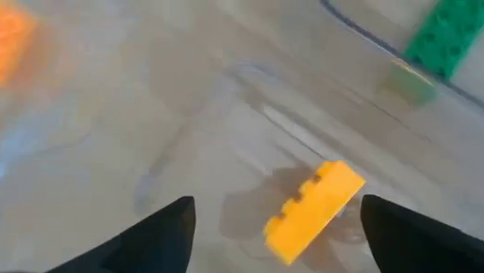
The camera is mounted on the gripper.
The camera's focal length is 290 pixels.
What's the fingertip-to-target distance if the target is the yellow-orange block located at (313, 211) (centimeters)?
4.5 cm
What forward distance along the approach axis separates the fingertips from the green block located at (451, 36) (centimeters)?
11.6 cm
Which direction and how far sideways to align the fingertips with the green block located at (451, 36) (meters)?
0.125 m right
